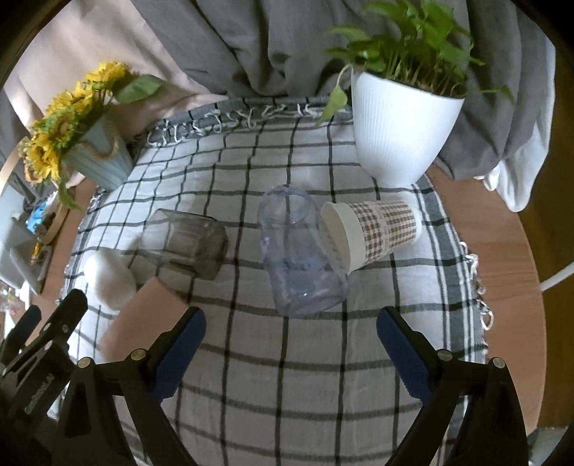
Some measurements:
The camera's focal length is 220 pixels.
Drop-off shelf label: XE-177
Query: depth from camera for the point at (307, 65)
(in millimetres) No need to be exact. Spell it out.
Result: Two hundred sixty-one millimetres
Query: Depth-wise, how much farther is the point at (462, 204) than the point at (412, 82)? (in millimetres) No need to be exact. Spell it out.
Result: Eighty-seven millimetres
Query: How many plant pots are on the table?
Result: Two plant pots
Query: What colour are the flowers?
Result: Yellow
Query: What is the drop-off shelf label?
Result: XE-177
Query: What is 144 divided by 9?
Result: 144 divided by 9 is 16.
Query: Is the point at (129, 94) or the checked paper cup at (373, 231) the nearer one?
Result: The checked paper cup at (373, 231)
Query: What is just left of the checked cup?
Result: A see-through, ribbed, bluish-grey container is just left of the checked cup.
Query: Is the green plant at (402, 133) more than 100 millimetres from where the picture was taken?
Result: Yes
